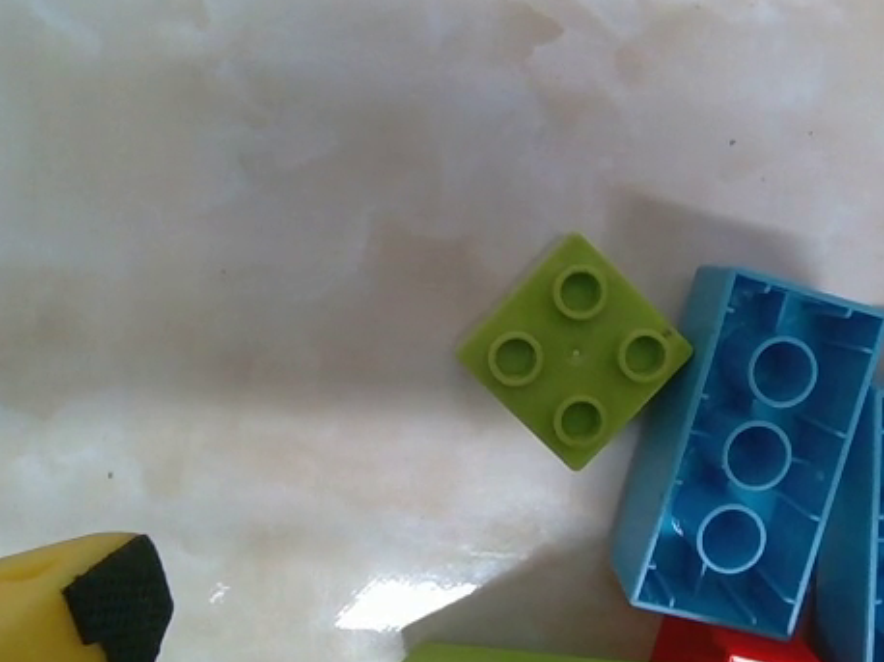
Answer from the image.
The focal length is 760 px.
Prompt: Were this image turned on its side clockwise, would the blue brick @ [736, 468] be shown below or above the green square brick @ [574, 352]?
Response: below

Prompt: Which side of the blue brick @ [736, 468] needs a block so the green square brick @ [574, 352] can't slide sideways into it, right or left, from the camera's view?
Response: left

